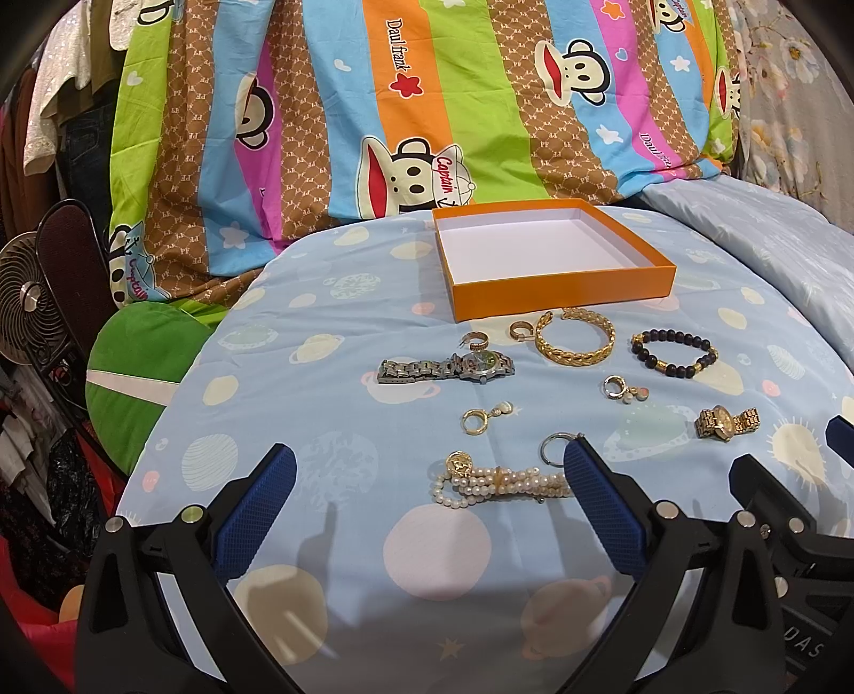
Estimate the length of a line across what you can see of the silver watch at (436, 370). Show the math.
True size ~ 8.6 cm
Edge pixels: (377, 377), (512, 363)
Size in the image = sqrt((512 - 377)**2 + (377 - 363)**2) = 136 px
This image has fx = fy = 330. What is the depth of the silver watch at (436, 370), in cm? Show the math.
Depth = focal length * true size / size in the image = 330 * 8.6 / 136 = 20.9 cm
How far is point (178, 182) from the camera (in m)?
0.40
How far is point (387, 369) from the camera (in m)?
0.21
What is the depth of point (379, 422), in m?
0.18
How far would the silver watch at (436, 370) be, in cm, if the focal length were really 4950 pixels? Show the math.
Depth = focal length * true size / size in the image = 4950 * 8.6 / 136 = 313.0 cm
